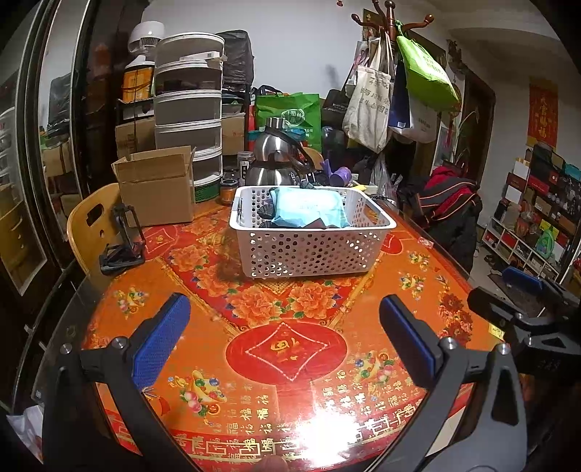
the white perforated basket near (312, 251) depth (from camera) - 15 inches
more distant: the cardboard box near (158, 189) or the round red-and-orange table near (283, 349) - the cardboard box
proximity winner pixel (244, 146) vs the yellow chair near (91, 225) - the yellow chair near (91, 225)
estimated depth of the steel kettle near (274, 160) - 23 inches
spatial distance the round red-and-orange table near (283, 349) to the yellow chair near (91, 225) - 25 inches
